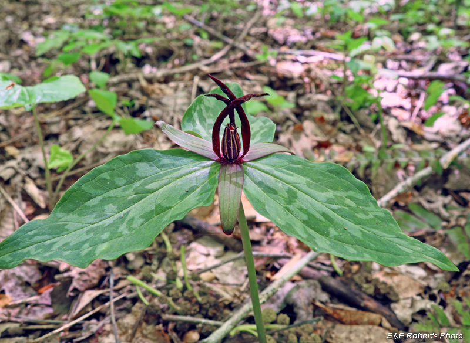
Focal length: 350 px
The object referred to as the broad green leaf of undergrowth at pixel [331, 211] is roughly 10 cm long.
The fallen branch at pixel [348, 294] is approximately 1 cm in width.
